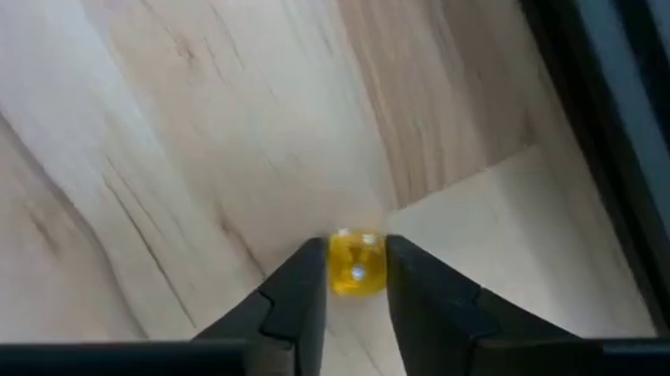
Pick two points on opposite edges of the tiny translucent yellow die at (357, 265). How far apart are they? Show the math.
Physical span ≈ 1.7 cm
Edges: (357, 230), (357, 296)
Span in the image = 296 − 230 = 66 px
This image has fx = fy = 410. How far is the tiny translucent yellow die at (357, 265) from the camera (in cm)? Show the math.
Depth = focal length × physical span / span in the image = 410 × 1.7 / 66 = 10.6 cm
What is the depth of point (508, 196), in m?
0.10
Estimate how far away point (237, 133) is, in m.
0.10
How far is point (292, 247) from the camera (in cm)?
10.8
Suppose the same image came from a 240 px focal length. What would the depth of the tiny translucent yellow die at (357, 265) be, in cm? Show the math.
Depth = focal length × physical span / span in the image = 240 × 1.7 / 66 = 6.2 cm
